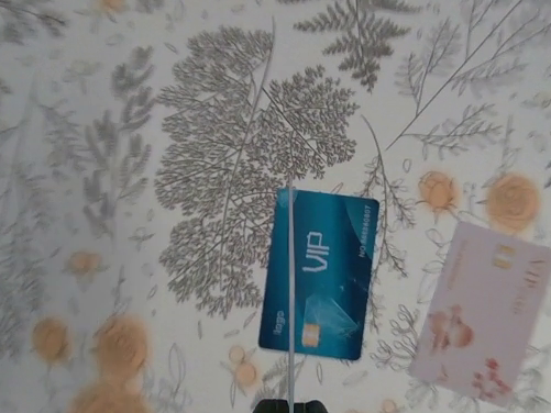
Question: If a sideways scanning beam hits the thin card at (474, 339) after the blue card at (334, 219), is it travelling toward the left or right?
Answer: Right

Question: Suppose the thin card at (474, 339) moved straight down the image without any sideways drift. Would it end up in the right half of the frame?
Answer: Yes

